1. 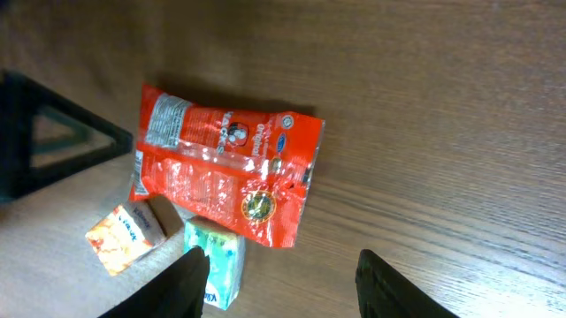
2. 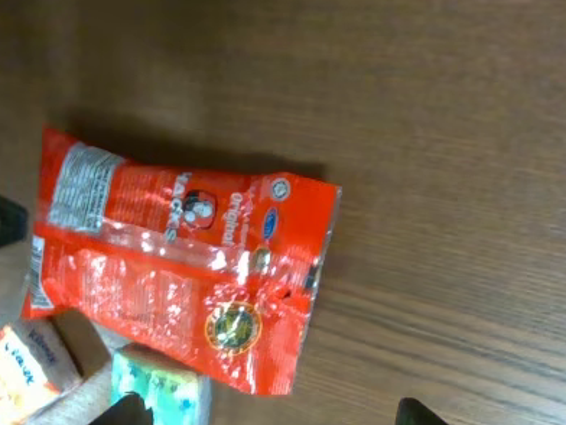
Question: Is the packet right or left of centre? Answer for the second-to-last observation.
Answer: Left.

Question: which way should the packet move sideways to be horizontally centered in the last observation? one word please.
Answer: Right.

